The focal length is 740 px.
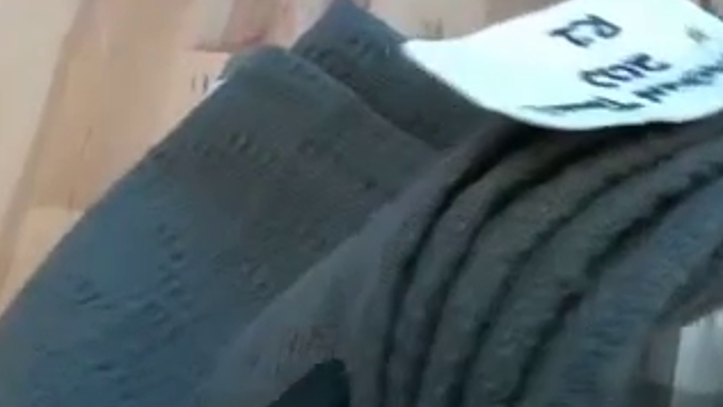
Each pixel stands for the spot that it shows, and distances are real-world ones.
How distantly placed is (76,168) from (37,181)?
16 millimetres

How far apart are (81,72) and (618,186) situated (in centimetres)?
28.3

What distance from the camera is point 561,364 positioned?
0.085 metres

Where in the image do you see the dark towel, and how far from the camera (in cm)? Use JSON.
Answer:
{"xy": [465, 341], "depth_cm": 9.1}

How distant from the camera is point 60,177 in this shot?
298 mm

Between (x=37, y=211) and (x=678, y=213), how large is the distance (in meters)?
0.258

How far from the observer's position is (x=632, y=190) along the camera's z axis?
0.096m

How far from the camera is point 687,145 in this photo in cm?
10.1

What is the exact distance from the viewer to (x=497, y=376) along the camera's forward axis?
3.44 inches

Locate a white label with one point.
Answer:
(625, 44)

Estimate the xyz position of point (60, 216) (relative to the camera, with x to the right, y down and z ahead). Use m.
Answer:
(-0.119, 0.005, 0.288)

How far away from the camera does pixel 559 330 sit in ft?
0.291

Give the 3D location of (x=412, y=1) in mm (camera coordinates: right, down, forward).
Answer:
(23, -92, 350)

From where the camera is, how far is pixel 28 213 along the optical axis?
0.288m

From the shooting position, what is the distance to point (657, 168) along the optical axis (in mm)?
99
